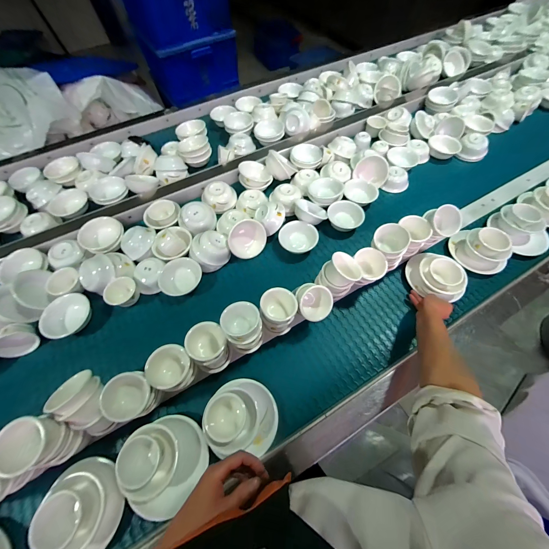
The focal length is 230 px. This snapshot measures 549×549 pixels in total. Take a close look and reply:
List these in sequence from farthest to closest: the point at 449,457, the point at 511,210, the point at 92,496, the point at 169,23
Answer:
1. the point at 169,23
2. the point at 511,210
3. the point at 92,496
4. the point at 449,457

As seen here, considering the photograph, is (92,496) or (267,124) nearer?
(92,496)

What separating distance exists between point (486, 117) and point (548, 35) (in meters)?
0.897

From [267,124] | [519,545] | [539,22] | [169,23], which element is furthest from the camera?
[539,22]

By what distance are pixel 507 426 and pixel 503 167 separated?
1053 millimetres

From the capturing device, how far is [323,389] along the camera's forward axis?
53.0cm

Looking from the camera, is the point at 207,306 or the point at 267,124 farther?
the point at 267,124

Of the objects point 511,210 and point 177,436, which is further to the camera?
point 511,210

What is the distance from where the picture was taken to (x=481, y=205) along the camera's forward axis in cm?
76.5

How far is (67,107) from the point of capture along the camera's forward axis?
104.3 cm

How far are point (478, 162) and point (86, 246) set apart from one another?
1354 mm

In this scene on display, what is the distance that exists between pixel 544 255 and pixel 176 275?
1.040 meters

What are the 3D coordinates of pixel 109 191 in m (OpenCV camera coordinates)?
(-0.545, -0.274, 0.768)

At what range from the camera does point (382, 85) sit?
980mm

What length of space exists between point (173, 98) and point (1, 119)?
29.36 inches

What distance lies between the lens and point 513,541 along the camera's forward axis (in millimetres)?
176

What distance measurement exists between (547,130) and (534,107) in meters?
0.109

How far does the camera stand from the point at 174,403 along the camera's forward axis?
0.517 meters

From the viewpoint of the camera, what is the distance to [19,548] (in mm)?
406

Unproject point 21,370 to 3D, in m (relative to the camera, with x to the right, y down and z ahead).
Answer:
(-0.618, 0.234, 0.569)

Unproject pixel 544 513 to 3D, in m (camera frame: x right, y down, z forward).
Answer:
(0.672, 0.595, 0.580)

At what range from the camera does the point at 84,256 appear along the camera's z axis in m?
0.668

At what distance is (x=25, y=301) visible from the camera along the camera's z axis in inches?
22.65
